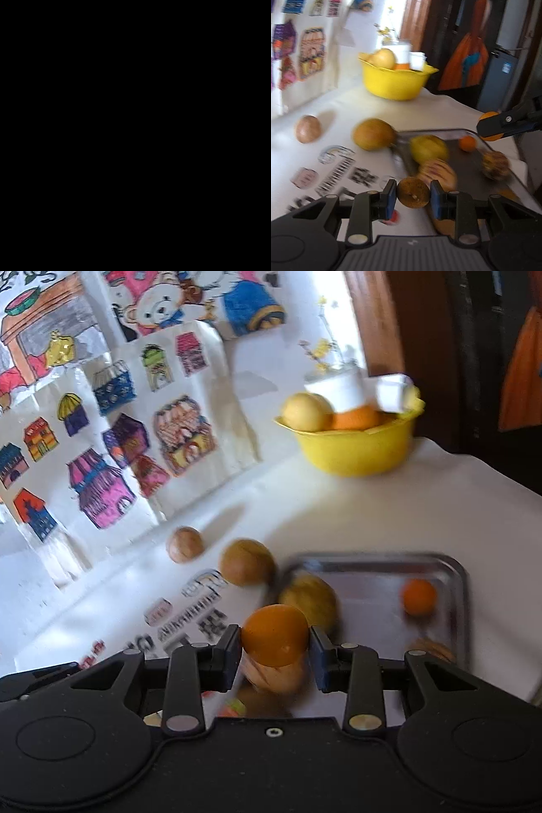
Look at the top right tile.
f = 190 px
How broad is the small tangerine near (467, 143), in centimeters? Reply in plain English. The small tangerine near (467, 143) is approximately 3.6 centimeters in width.
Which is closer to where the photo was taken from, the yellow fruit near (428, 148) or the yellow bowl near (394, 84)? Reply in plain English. In the comparison between the yellow fruit near (428, 148) and the yellow bowl near (394, 84), the closer to the camera is the yellow fruit.
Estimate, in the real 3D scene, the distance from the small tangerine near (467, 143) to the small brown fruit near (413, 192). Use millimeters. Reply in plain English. In the real scene, the small tangerine near (467, 143) and the small brown fruit near (413, 192) are separated by 253 millimeters, point to point.
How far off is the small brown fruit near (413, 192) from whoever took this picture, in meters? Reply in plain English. Seen from the camera, the small brown fruit near (413, 192) lies at a depth of 0.124 meters.
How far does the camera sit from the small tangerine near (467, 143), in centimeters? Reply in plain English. Looking through the camera, the small tangerine near (467, 143) is about 35.3 centimeters away.
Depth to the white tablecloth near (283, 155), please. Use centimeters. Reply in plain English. The depth of the white tablecloth near (283, 155) is 24.9 centimeters.
